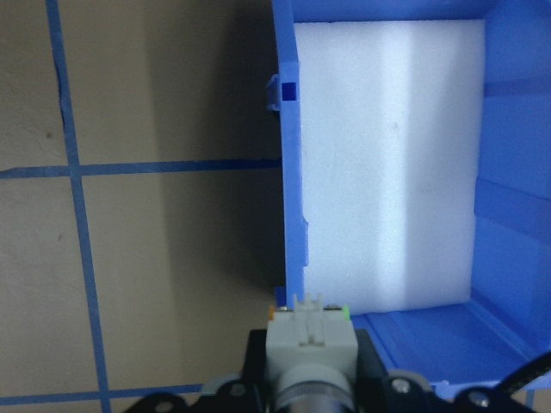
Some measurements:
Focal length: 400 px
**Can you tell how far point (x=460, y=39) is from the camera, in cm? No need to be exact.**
~35 cm.

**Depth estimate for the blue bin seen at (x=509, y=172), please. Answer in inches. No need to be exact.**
~13 in.

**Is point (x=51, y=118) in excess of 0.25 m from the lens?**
Yes.

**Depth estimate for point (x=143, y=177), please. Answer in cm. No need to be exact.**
~37 cm.

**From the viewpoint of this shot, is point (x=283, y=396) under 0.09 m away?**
No.

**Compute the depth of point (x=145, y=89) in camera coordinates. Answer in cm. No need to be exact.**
~36 cm.

